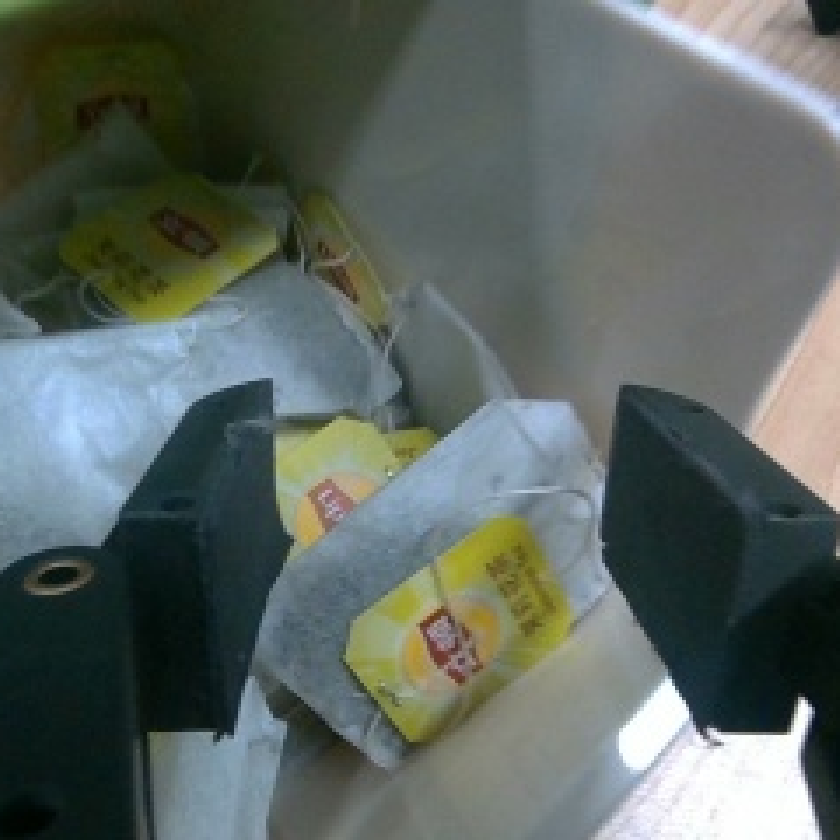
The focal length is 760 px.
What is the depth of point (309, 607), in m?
0.10
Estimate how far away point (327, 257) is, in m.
0.15
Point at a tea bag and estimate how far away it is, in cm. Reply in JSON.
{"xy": [50, 411], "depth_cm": 10.1}
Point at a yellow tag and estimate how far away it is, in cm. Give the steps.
Position in the image: (439, 649)
Opposite edges: (373, 692), (549, 564)
Apparent size = sqrt((549 - 373)^2 + (692 - 564)^2) = 218 px
Real size: about 3.1 cm
Distance = focal length * real size / apparent size = 760 * 3.1 / 218 = 10.8 cm
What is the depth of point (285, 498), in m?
0.12
